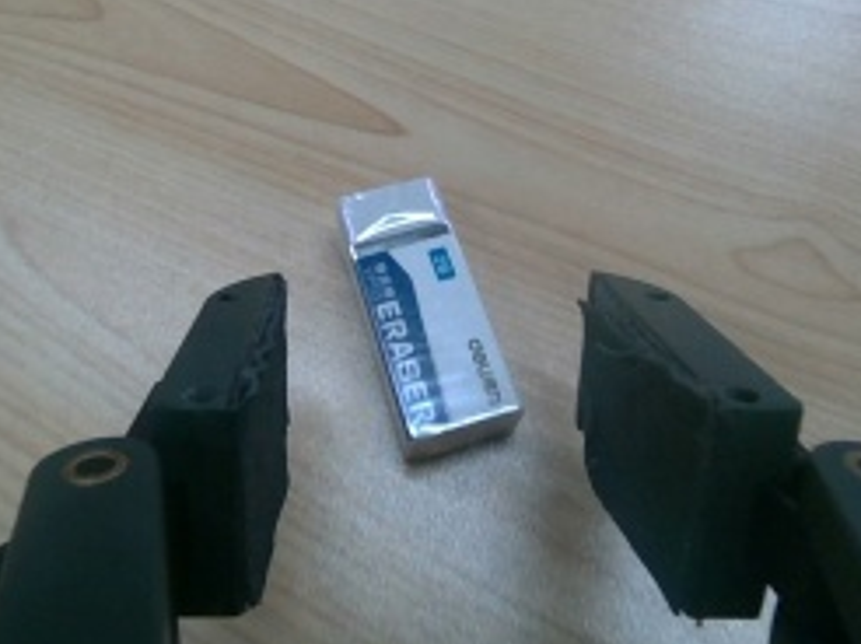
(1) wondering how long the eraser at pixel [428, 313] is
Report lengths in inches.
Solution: 1.8 in end to end.
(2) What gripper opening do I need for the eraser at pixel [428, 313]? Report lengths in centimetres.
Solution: I'd estimate 1.7 cm.
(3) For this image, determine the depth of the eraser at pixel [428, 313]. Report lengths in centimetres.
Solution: Roughly 11.7 cm from the viewpoint.
